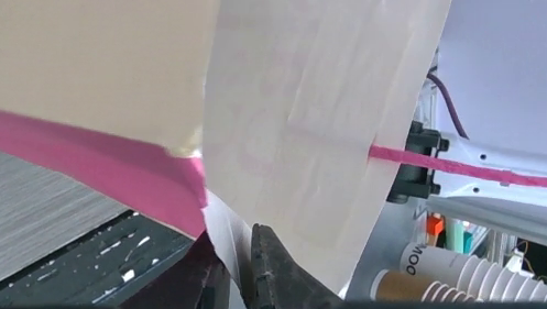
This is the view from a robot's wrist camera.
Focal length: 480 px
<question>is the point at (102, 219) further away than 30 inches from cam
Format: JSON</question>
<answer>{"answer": false}</answer>
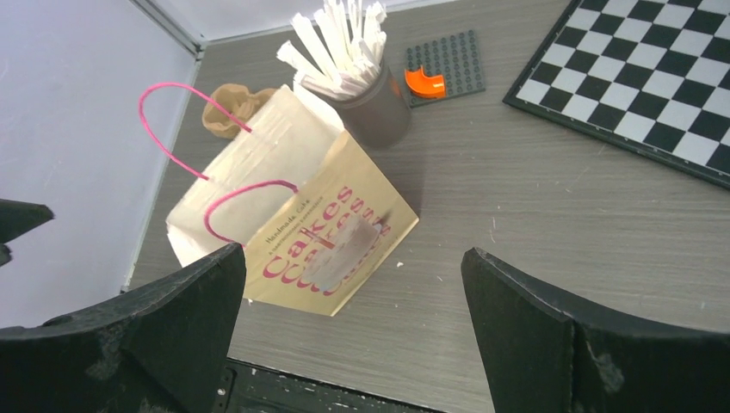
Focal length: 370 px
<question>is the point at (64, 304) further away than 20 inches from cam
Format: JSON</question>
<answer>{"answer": true}</answer>
